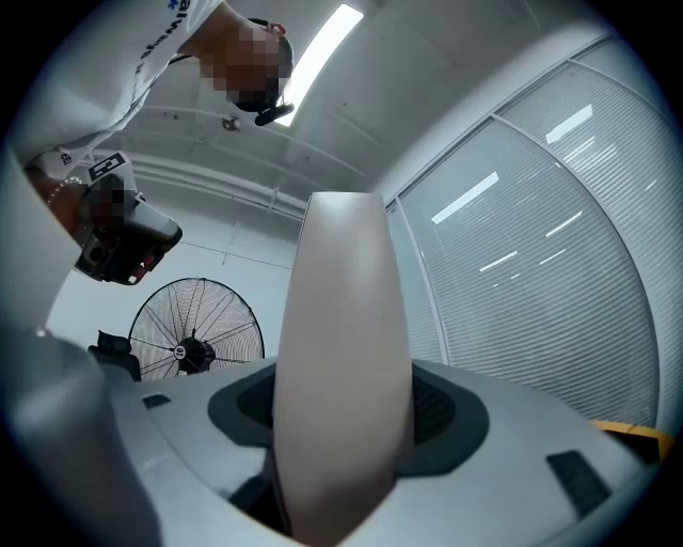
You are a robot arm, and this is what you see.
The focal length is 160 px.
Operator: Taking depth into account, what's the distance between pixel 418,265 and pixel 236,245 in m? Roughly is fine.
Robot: 2.0
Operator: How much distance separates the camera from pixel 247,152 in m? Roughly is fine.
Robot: 1.7
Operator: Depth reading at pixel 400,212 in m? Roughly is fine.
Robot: 1.4
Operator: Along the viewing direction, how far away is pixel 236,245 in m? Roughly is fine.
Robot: 1.8
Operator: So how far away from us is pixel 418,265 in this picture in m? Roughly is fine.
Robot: 1.1
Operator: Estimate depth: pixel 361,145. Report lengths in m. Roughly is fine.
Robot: 2.0
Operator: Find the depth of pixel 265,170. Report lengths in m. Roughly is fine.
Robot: 2.1
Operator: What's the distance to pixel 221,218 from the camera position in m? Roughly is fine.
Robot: 1.8
